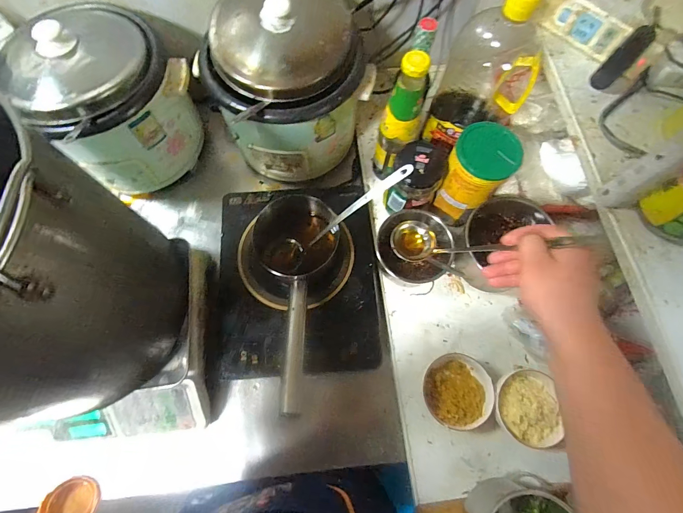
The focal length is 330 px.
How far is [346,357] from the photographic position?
578 millimetres

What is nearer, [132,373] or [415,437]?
[132,373]

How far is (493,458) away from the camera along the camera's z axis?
54.3 cm

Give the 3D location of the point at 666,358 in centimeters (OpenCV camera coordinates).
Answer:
(36.1, 11.3, 37.2)

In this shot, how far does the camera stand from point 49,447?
694 mm

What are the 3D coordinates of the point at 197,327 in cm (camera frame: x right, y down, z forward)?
(-23.7, 11.6, 55.2)

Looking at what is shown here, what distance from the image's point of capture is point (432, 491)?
1.748ft

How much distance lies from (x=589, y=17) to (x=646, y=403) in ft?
1.587

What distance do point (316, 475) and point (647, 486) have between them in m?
0.432

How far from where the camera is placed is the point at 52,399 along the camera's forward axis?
1.303ft

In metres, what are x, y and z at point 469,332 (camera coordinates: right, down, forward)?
(0.232, 0.138, 0.606)

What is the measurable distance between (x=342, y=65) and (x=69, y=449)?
939 mm

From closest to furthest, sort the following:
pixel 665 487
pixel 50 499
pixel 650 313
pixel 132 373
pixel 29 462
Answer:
1. pixel 50 499
2. pixel 665 487
3. pixel 650 313
4. pixel 132 373
5. pixel 29 462

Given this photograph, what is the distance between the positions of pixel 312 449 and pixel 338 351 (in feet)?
0.537

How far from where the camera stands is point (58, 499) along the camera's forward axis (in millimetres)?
229

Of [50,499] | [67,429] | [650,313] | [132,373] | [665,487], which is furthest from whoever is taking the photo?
[67,429]

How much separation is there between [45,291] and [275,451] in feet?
1.455

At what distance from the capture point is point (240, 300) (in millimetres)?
595

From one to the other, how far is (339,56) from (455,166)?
9.69 inches

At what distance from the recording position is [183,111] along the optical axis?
615mm

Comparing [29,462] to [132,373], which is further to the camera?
[29,462]

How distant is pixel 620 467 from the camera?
0.280 meters

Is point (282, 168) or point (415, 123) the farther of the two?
point (282, 168)
